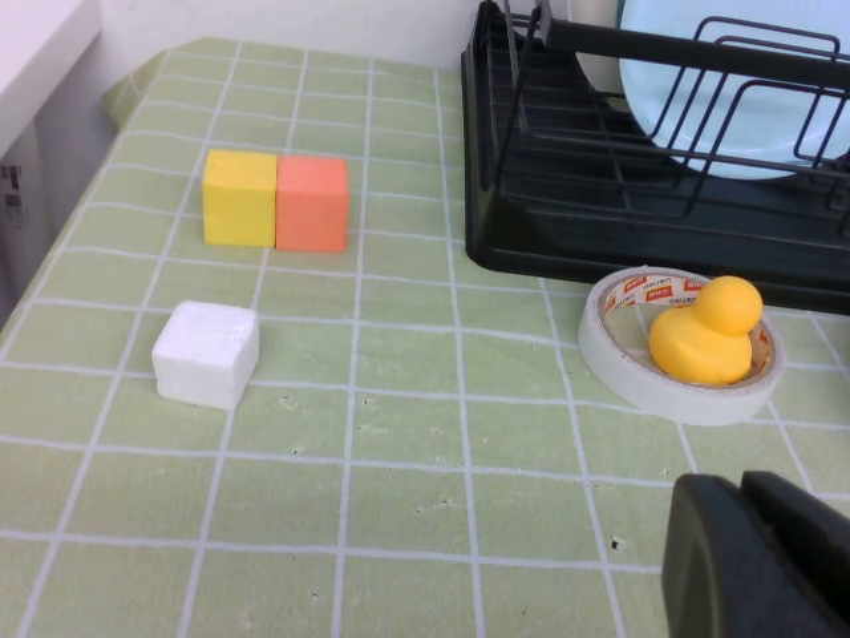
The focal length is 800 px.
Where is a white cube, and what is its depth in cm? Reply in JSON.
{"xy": [206, 352], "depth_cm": 33.4}
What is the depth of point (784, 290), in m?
0.459
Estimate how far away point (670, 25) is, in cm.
47.6
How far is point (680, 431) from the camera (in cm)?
37.5
